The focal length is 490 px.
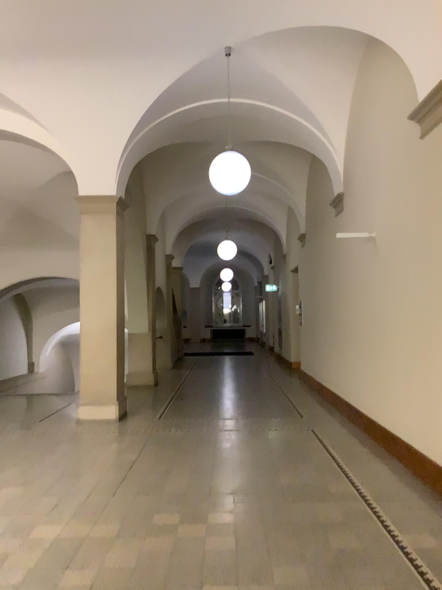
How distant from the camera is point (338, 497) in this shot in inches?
154

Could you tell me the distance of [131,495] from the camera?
398 centimetres

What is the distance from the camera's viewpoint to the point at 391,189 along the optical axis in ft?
16.3

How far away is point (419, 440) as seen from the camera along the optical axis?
4828 mm

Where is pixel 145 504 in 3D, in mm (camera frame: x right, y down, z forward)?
(-582, 1676, 3791)

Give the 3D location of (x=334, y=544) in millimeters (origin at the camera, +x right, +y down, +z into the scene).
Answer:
(734, 1647, 3154)

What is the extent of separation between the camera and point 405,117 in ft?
15.2

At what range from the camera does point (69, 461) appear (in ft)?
15.8

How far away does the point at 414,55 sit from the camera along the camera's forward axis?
13.5 ft

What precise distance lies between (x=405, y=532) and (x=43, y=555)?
2.36m

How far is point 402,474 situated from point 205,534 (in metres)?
2.13

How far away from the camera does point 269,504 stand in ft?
12.4

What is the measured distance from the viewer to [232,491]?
4059 mm

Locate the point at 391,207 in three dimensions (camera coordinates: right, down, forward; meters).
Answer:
(1.75, -0.83, 4.98)
